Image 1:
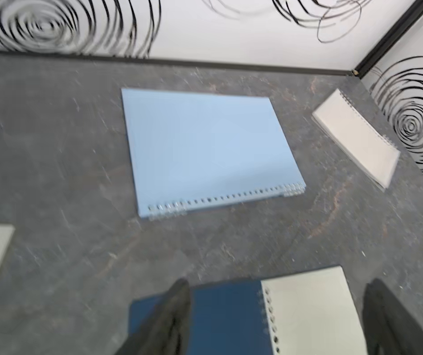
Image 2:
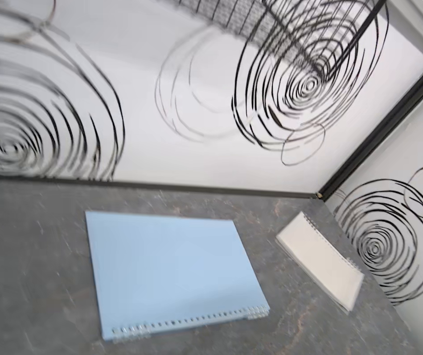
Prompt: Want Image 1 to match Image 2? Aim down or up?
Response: Up.

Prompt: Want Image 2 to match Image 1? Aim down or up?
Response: Down.

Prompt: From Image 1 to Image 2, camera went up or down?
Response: Up.

